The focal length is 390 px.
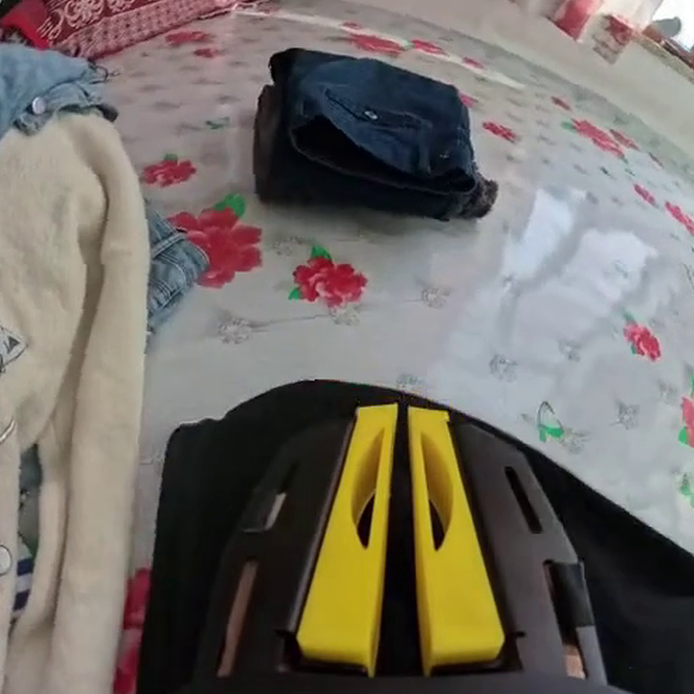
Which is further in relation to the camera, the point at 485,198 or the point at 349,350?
the point at 485,198

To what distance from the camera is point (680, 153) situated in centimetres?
135.4

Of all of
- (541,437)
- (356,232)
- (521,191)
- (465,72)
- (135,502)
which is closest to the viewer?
(135,502)

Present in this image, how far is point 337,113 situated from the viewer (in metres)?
0.480

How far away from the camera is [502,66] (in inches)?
53.15

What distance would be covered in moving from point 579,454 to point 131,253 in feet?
1.883

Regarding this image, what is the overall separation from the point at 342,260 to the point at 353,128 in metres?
0.178

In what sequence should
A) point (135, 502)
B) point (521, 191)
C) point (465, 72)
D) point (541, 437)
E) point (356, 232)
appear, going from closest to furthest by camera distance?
point (135, 502), point (541, 437), point (356, 232), point (521, 191), point (465, 72)

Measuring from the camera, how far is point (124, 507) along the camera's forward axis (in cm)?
31.3

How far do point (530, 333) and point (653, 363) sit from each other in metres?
0.271

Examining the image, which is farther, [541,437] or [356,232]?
[356,232]

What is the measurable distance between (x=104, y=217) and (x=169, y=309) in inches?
5.18

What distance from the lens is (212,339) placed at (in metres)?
0.448

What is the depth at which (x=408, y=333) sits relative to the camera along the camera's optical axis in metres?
0.493

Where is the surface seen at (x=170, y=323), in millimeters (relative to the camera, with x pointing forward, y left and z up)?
(453, 210, 32)

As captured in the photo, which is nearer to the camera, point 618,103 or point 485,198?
point 485,198

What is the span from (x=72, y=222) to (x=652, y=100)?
2.095 metres

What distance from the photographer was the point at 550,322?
0.553 meters

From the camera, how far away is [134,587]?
290mm

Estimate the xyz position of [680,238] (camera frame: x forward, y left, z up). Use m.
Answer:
(0.891, -0.968, 0.372)

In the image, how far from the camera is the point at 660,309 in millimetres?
651

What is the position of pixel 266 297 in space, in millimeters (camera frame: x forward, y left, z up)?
(493, 101, 63)

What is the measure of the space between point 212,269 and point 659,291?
0.867 m
